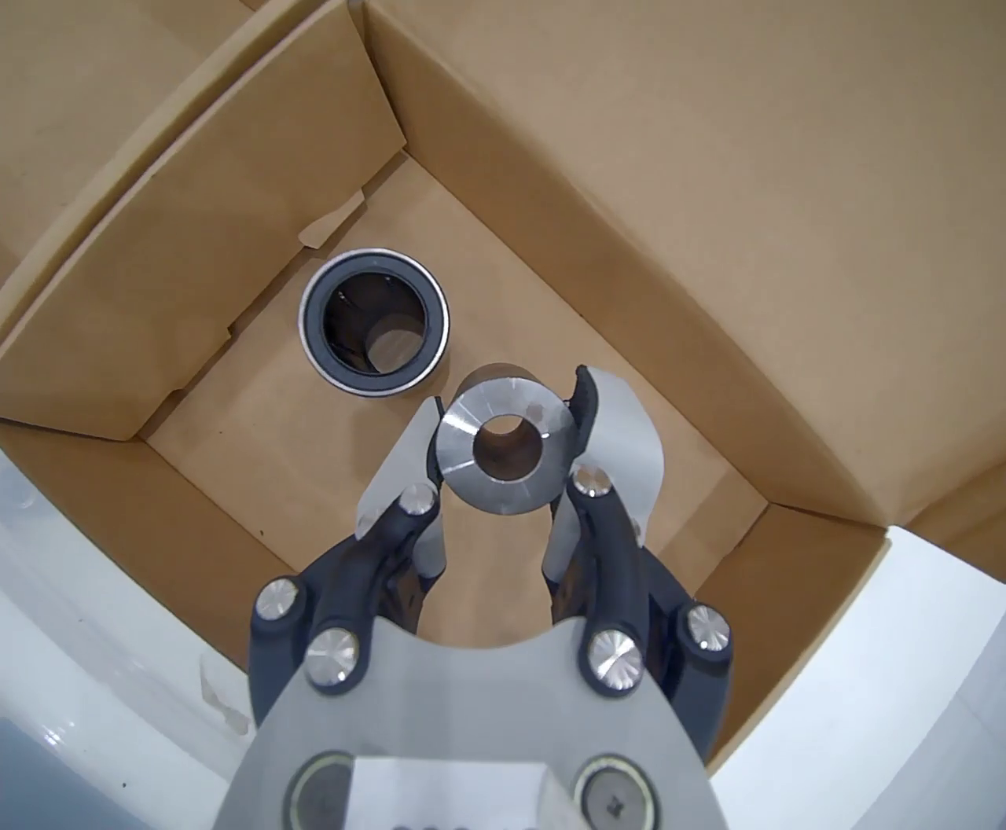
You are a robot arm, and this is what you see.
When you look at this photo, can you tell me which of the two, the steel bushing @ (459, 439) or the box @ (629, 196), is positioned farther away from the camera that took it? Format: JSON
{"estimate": "box"}
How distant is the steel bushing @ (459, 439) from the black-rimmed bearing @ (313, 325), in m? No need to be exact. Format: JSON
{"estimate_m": 0.07}
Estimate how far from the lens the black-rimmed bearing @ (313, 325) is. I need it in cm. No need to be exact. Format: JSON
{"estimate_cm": 13}
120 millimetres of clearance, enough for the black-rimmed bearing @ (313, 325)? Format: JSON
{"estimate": true}
